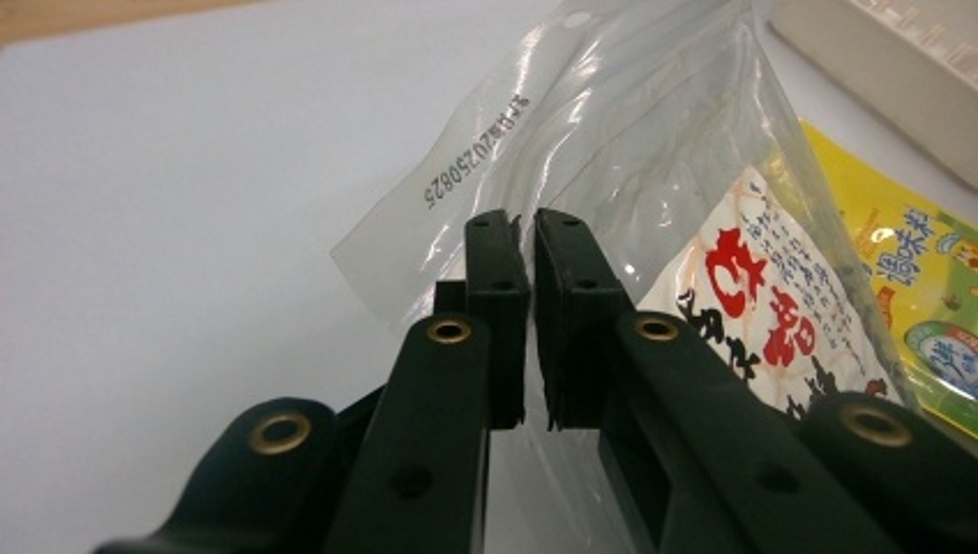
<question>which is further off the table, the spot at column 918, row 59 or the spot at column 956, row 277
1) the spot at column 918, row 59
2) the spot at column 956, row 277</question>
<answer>1</answer>
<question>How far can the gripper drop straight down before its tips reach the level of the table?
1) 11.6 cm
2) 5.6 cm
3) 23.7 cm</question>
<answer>1</answer>
